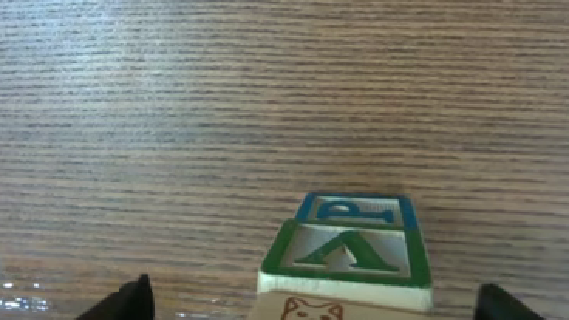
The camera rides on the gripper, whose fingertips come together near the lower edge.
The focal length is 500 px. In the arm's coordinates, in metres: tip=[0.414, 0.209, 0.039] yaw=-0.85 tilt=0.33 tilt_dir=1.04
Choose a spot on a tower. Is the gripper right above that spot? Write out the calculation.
Tower: pixel (347, 263)
Going straight down, the gripper lands at: (310, 308)
Gap right in the image ≈ 0.007 m
Gap up in the image ≈ 0.008 m
Image right, in the arm's axes = (cos(yaw), sin(yaw)) = (cos(-0.85), sin(-0.85)) = (0.660, -0.751)
Image up, in the arm's axes = (-sin(yaw), cos(yaw)) = (0.751, 0.660)
Move = gap right * image right + gap up * image up = 0.007 * (0.660, -0.751) + 0.008 * (0.751, 0.660) = (0.011, 0.000) m
Target = tip + move = (0.414, 0.209) + (0.011, 0.000) = (0.425, 0.209) m
Length of the move = sqrt(0.011^2 + 0.000^2) = 0.011 m
Lined up (within 0.02 m)? 0.011 < 0.02, so yes
